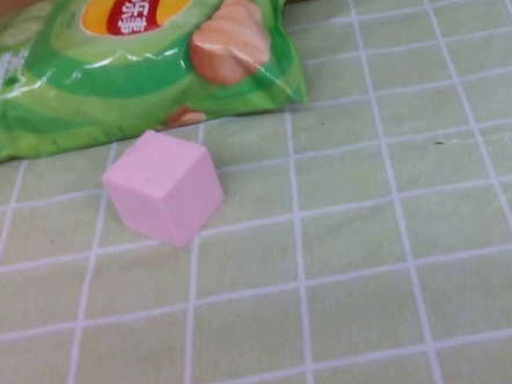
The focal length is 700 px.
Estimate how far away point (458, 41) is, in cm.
43.1
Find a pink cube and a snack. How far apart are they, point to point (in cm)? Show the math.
Pink cube: pixel (165, 189), depth ≈ 31.4 cm
Snack: pixel (174, 44), depth ≈ 36.3 cm
Difference in the image plane ≈ 7.2 cm
Depth difference = 36.3 - 31.4 = 4.9 cm
Straight-line distance = √(difference in the image plane² + depth difference²) = √(7.2² + 4.9²) = 8.7 cm
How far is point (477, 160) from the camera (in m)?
0.356
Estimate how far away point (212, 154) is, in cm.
38.0
